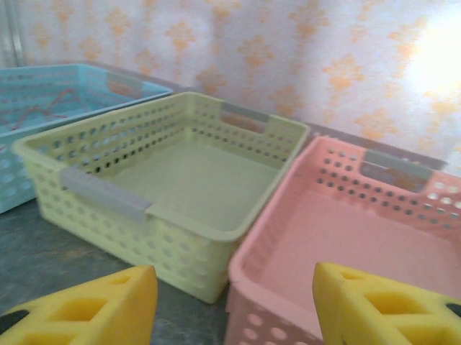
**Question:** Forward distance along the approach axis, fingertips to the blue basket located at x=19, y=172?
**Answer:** 16.9 cm

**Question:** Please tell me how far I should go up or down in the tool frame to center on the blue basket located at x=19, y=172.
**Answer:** down by 4.6 cm

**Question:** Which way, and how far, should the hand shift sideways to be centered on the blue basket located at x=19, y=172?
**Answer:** left by 20.4 cm

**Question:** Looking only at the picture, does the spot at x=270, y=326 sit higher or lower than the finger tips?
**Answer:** lower

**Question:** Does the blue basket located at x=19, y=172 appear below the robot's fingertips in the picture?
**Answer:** no

